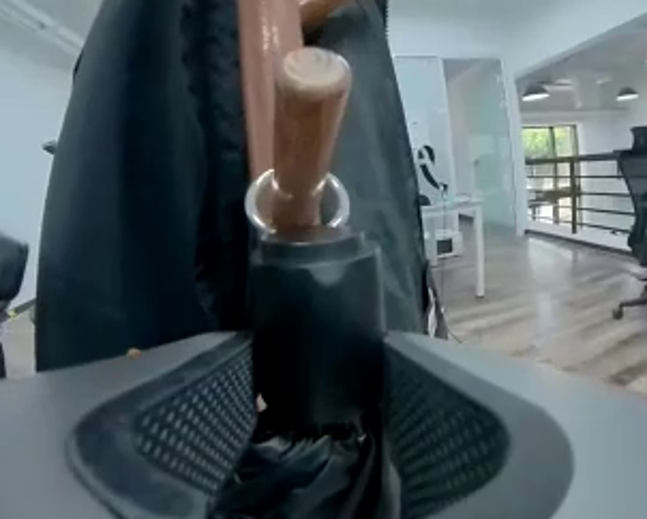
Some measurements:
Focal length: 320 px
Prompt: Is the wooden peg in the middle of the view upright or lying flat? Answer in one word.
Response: Upright

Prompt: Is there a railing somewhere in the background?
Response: Yes, on the right

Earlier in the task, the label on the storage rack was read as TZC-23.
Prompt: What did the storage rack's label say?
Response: TZC-23

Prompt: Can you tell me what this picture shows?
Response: A gripper's camera looks at a rounded wooden peg with a shiny ring around it, in front of a dark garment in a bright office with a wood-look floor.

Prompt: Give me the depth of the surface at column 65, row 50. [m] Format: JSON
Response: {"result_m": 2.53}

